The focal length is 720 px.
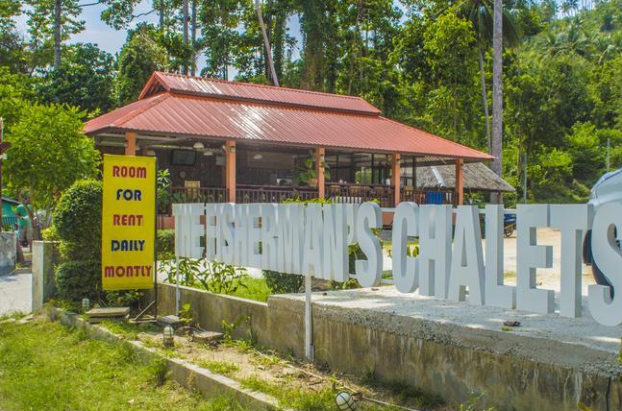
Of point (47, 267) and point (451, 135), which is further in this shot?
point (451, 135)

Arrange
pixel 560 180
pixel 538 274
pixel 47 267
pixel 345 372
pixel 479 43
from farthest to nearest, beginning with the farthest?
pixel 560 180 → pixel 479 43 → pixel 47 267 → pixel 538 274 → pixel 345 372

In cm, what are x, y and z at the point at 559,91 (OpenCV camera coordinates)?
(1629, -746, 4745)

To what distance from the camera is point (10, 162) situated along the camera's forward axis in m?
20.3

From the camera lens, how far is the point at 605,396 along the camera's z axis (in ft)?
13.1

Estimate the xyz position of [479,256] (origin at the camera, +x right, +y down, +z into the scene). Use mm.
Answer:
(1137, 348, 4846)

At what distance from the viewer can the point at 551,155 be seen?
44.1 m

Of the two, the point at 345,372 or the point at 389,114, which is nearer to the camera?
the point at 345,372

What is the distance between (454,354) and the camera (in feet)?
16.5

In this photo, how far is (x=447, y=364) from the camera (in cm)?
508

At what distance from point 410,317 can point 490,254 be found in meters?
1.02

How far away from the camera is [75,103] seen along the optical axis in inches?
1504

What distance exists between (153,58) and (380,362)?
110 ft

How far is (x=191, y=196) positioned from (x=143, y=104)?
410 cm

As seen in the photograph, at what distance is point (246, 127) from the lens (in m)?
23.7

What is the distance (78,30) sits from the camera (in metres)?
50.6

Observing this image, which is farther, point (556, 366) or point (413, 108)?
point (413, 108)

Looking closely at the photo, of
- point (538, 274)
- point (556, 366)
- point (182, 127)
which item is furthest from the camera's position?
point (182, 127)

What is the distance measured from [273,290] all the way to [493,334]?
4.51 metres

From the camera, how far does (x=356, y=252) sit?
820 centimetres

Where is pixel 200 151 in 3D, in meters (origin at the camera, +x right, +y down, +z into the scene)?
(-4.04, -1.97, 26.56)

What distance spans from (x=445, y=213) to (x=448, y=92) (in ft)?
105

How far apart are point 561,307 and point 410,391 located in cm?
154
